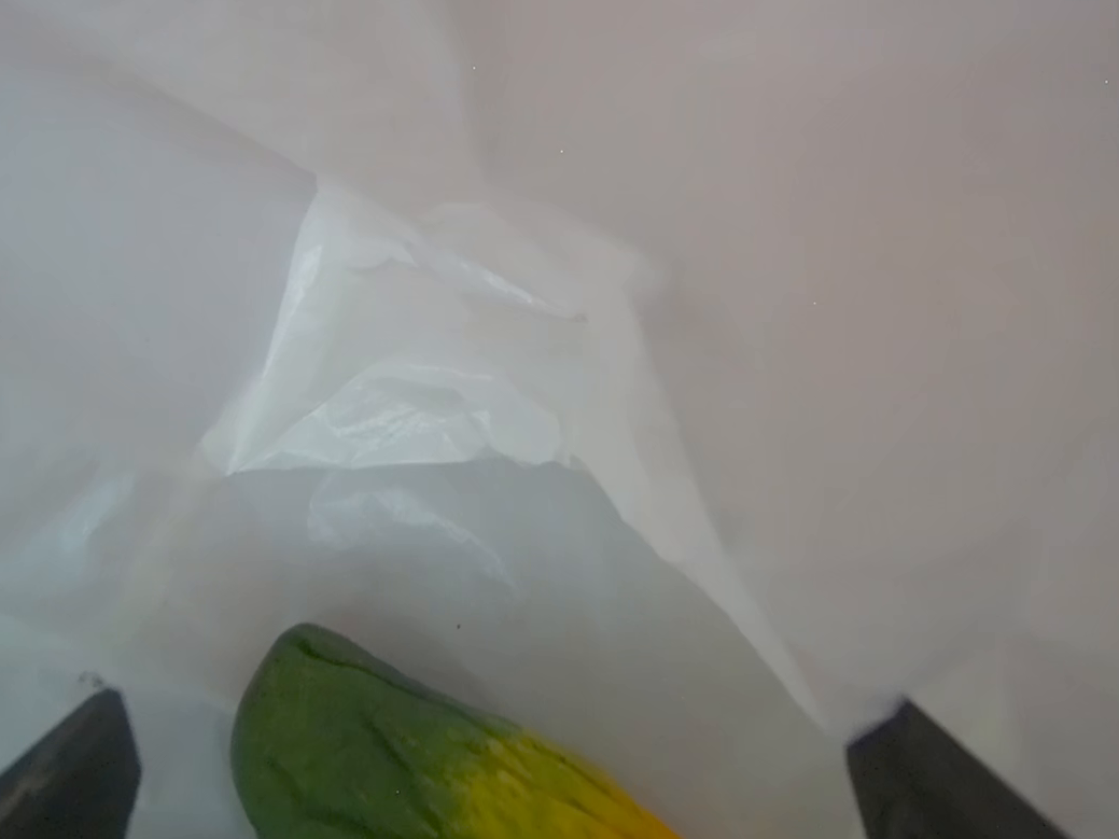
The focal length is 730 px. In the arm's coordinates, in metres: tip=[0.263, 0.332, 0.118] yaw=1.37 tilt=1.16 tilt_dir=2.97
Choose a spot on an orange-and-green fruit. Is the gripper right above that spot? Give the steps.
Orange-and-green fruit: pixel (455, 828)
Going straight down, the gripper lands at: (497, 799)
Gap right in the image ≈ -0.007 m
Gap up in the image ≈ -0.005 m
Image right, in the arm's axes = (cos(yaw), sin(yaw)) = (cos(1.37), sin(1.37)) = (0.199, 0.980)
Image up, in the arm's axes = (-sin(yaw), cos(yaw)) = (-0.980, 0.199)
Move = gap right × image right + gap up × image up = -0.007 × (0.199, 0.980) + (-0.005) × (-0.980, 0.199) = (0.004, -0.008) m
Goal = tip + move = (0.263, 0.332) + (0.004, -0.008) = (0.267, 0.324) m
Distance to move = √(0.004² + (-0.008)²) = 0.009 m
Lined up (within 0.02 m)? 0.009 < 0.02, so yes
